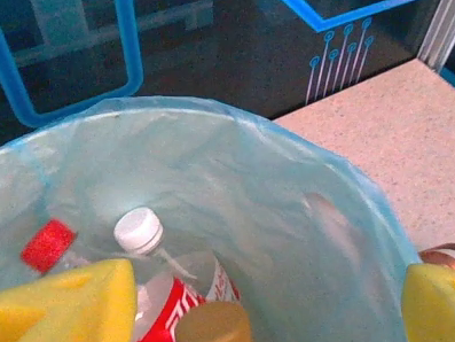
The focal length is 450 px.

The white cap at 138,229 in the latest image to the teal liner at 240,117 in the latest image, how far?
120 mm.
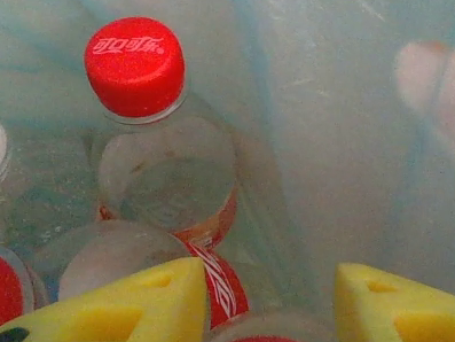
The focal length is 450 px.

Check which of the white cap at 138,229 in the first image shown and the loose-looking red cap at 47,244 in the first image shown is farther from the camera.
The white cap.
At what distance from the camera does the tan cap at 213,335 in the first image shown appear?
225 mm.
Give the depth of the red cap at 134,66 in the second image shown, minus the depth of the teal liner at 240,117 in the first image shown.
-134 mm.
